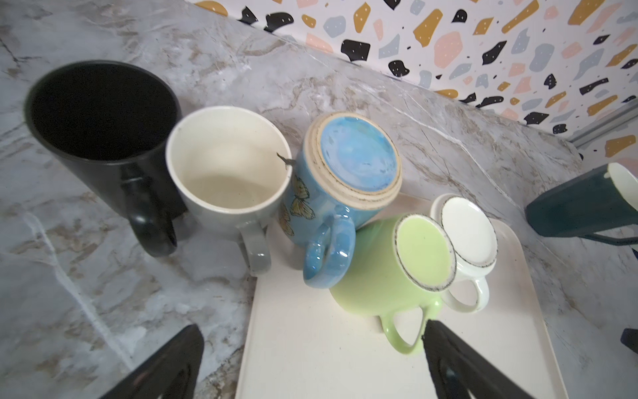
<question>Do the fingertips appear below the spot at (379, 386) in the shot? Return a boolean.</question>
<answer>false</answer>
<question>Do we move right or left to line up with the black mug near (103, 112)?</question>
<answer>left</answer>
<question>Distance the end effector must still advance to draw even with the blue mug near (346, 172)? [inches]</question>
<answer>3.4</answer>
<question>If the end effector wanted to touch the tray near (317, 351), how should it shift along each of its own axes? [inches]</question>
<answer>0.1 right, 4.7 down and 2.7 forward</answer>
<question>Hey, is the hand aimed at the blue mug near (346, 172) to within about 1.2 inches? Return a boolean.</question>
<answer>false</answer>
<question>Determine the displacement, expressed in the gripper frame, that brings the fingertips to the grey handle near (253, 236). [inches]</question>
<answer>1.6 left, 0.2 up and 2.5 forward</answer>
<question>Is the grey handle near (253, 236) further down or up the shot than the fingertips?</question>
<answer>up</answer>
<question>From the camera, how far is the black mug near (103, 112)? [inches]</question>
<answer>6.5</answer>
